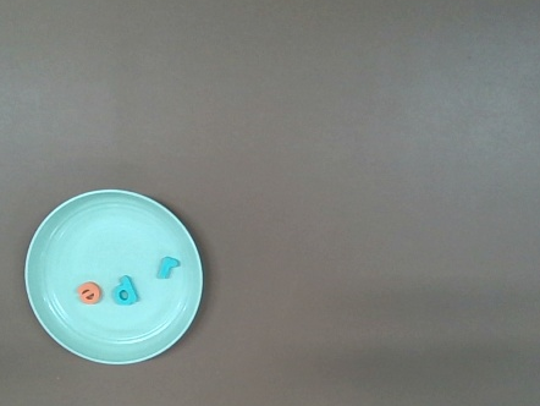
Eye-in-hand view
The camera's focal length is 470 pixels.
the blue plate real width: 198 mm
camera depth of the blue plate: 538 mm
